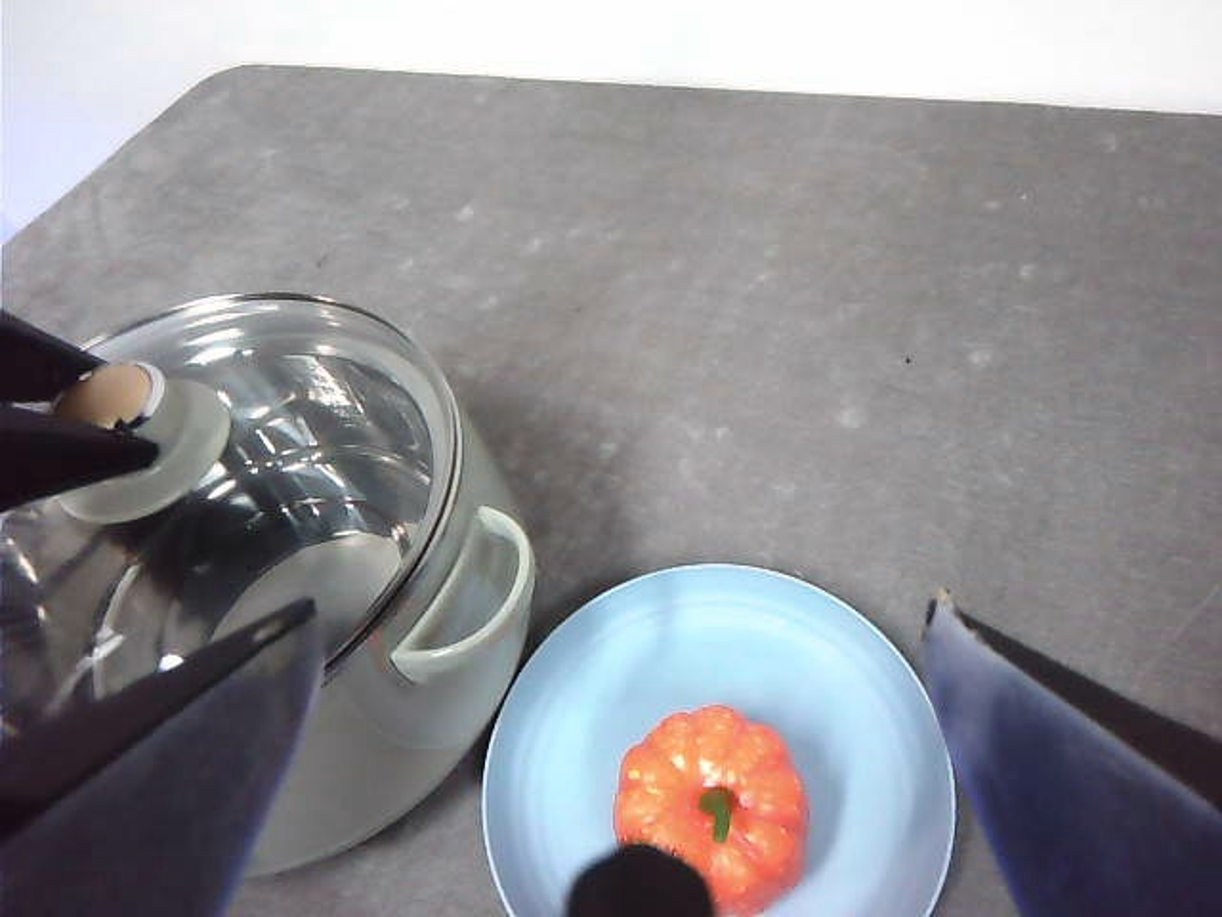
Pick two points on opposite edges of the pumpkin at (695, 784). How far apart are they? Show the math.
Physical size: about 7.5 cm
Endpoints: (638, 742), (802, 861)
Size in the image = sqrt((802 - 638)^2 + (861 - 742)^2) = 203 px
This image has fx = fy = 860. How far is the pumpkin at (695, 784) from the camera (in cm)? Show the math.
Distance = focal length * physical size / size in the image = 860 * 7.5 / 203 = 31.8 cm
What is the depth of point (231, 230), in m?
0.731
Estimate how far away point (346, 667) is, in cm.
30.5
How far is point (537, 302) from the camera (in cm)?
61.0
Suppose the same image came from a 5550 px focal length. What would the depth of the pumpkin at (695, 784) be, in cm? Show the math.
Distance = focal length * physical size / size in the image = 5550 * 7.5 / 203 = 205.0 cm
